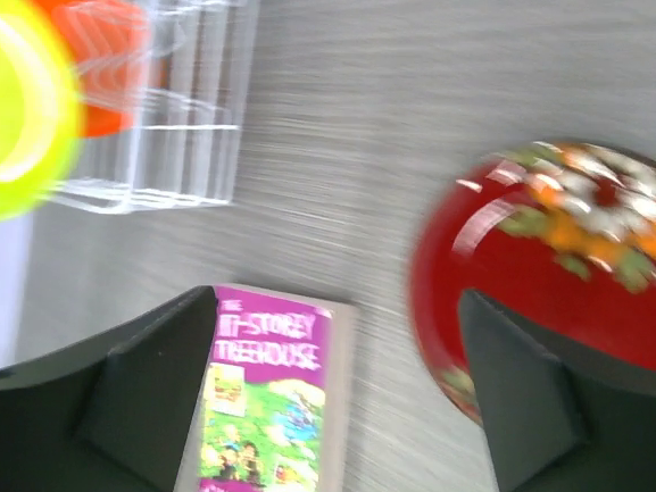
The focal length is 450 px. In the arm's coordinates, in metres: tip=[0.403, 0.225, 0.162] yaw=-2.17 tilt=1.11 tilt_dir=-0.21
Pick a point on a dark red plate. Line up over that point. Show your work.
Dark red plate: pixel (581, 234)
Spot straight below the gripper: (481, 294)
Error right in the picture ≈ 0.057 m
Error up in the picture ≈ 0.030 m
Picture right, in the arm's axes = (cos(yaw), sin(yaw)) = (cos(-2.17), sin(-2.17)) = (-0.564, -0.826)
Picture up, in the arm's axes = (-sin(yaw), cos(yaw)) = (0.826, -0.564)
Move = error right · picture right + error up · picture up = 0.057 · (-0.564, -0.826) + 0.030 · (0.826, -0.564) = (-0.007, -0.064) m
Target = tip + move = (0.403, 0.225) + (-0.007, -0.064) = (0.396, 0.161) m
Distance to move = √((-0.007)² + (-0.064)²) = 0.064 m
Lined up before the move (within 0.02 m)? 0.064 ≥ 0.02, so no
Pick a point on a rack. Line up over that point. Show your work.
Rack: pixel (179, 73)
Spot straight below the gripper: (481, 294)
Error right in the picture ≈ -0.298 m
Error up in the picture ≈ 0.216 m
Picture right, in the arm's axes = (cos(yaw), sin(yaw)) = (cos(-2.17), sin(-2.17)) = (-0.564, -0.826)
Picture up, in the arm's axes = (-sin(yaw), cos(yaw)) = (0.826, -0.564)
Move = error right · picture right + error up · picture up = -0.298 · (-0.564, -0.826) + 0.216 · (0.826, -0.564) = (0.346, 0.124) m
Target = tip + move = (0.403, 0.225) + (0.346, 0.124) = (0.749, 0.349) m
Distance to move = √(0.346² + 0.124²) = 0.368 m
Lined up before the move (within 0.02 m)? 0.368 ≥ 0.02, so no
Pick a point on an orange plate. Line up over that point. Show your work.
Orange plate: pixel (108, 30)
Spot straight below the gripper: (481, 294)
Error right in the picture ≈ -0.336 m
Error up in the picture ≈ 0.250 m
Picture right, in the arm's axes = (cos(yaw), sin(yaw)) = (cos(-2.17), sin(-2.17)) = (-0.564, -0.826)
Picture up, in the arm's axes = (-sin(yaw), cos(yaw)) = (0.826, -0.564)
Move = error right · picture right + error up · picture up = -0.336 · (-0.564, -0.826) + 0.250 · (0.826, -0.564) = (0.396, 0.137) m
Target = tip + move = (0.403, 0.225) + (0.396, 0.137) = (0.799, 0.362) m
Distance to move = √(0.396² + 0.137²) = 0.419 m
Lined up before the move (within 0.02 m)? 0.419 ≥ 0.02, so no
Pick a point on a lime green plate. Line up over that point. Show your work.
Lime green plate: pixel (30, 109)
Spot straight below the gripper: (481, 294)
Error right in the picture ≈ -0.203 m
Error up in the picture ≈ 0.104 m
Picture right, in the arm's axes = (cos(yaw), sin(yaw)) = (cos(-2.17), sin(-2.17)) = (-0.564, -0.826)
Picture up, in the arm's axes = (-sin(yaw), cos(yaw)) = (0.826, -0.564)
Move = error right · picture right + error up · picture up = -0.203 · (-0.564, -0.826) + 0.104 · (0.826, -0.564) = (0.200, 0.109) m
Target = tip + move = (0.403, 0.225) + (0.200, 0.109) = (0.603, 0.334) m
Distance to move = √(0.200² + 0.109²) = 0.228 m
Lined up before the move (within 0.02 m)? 0.228 ≥ 0.02, so no
